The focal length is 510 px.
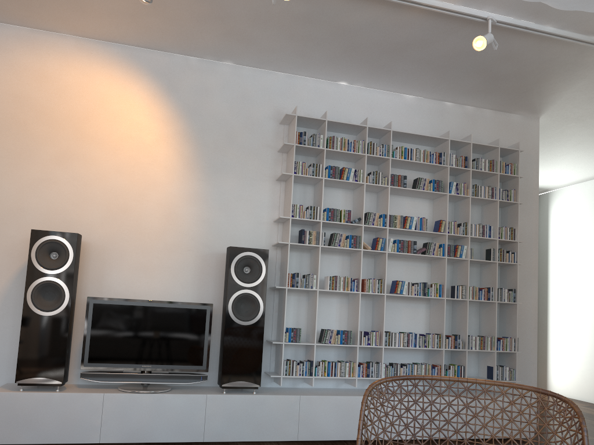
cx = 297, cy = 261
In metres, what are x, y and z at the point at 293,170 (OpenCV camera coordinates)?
(-0.03, -0.68, 3.81)

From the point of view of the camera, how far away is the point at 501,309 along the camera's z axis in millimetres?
4410

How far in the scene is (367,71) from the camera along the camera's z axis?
398cm

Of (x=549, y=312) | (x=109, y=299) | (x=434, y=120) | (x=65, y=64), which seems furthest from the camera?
(x=549, y=312)

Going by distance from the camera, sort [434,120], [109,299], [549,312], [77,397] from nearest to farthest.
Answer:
[77,397] < [109,299] < [434,120] < [549,312]

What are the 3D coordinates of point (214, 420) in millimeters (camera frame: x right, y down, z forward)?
(-546, 1058, 3389)

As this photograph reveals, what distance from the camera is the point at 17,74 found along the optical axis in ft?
11.7

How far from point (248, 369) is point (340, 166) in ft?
5.84

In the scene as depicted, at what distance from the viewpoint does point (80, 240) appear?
3346 millimetres

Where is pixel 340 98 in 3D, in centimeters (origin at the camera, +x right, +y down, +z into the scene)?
(35, -133, 420)

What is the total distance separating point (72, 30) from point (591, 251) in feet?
20.0

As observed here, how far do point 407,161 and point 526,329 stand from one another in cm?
184

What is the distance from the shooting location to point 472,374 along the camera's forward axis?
4.32 meters

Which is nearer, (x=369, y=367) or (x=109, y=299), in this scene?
(x=109, y=299)

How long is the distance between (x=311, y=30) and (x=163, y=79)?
3.88 feet

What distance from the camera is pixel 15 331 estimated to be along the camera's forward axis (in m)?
3.44

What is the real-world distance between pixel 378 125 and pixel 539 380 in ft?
15.6

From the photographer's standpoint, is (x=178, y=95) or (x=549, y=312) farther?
(x=549, y=312)

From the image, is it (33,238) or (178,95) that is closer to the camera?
(33,238)

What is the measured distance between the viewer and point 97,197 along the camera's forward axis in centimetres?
364

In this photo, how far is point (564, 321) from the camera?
6702 millimetres

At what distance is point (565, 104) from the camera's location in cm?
437

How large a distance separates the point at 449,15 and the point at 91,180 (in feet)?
8.61
